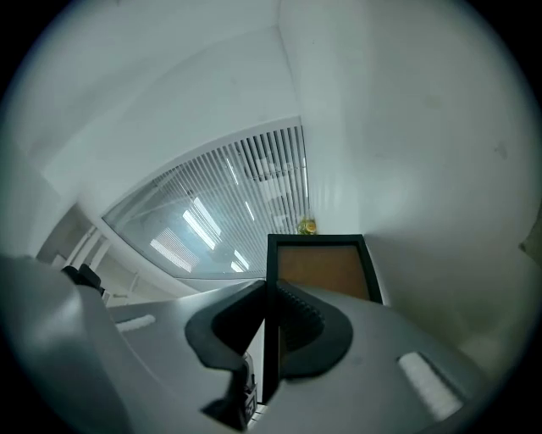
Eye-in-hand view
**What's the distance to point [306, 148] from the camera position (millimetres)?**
398 millimetres

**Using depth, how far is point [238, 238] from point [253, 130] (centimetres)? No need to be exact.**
61 centimetres

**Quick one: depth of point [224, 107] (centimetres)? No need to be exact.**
32 centimetres

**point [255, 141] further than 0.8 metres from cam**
Nope

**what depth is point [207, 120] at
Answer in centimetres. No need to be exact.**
35 centimetres

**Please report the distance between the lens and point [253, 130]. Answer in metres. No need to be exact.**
0.38 metres

